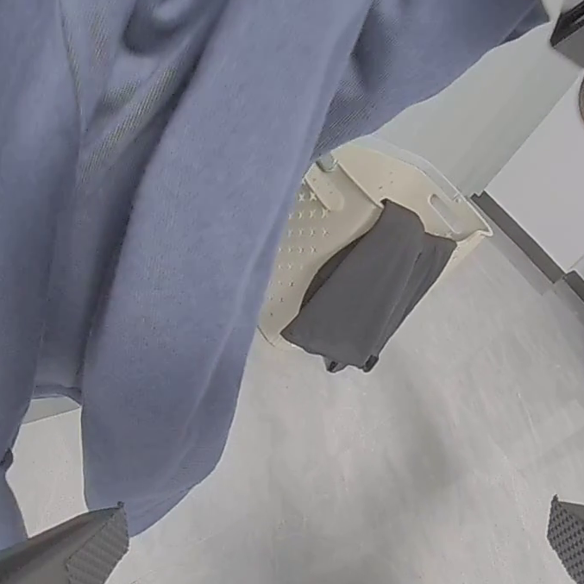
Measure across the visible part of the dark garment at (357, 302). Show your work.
Physical span ≈ 25.8 cm
Edge pixels: (319, 355), (419, 218)
Apparent span = √((419 − 319)² + (355 − 218)²) = 170 px
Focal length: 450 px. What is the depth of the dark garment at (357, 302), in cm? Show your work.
Depth = focal length × physical span ÷ apparent span = 450 × 25.8 ÷ 170 = 68.3 cm
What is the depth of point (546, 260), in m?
2.302
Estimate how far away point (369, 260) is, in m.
0.631
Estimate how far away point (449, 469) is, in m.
0.846
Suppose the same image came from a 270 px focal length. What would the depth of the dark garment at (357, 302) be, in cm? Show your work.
Depth = focal length × physical span ÷ apparent span = 270 × 25.8 ÷ 170 = 41.0 cm
